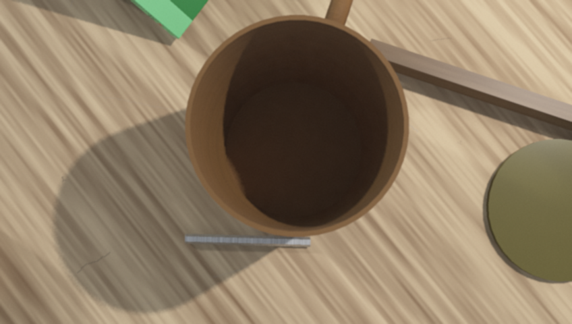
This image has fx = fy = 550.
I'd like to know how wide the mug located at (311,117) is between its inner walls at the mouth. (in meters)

0.092

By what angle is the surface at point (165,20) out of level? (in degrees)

35

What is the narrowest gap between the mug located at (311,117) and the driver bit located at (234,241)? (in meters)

0.010

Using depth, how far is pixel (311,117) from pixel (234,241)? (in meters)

0.087

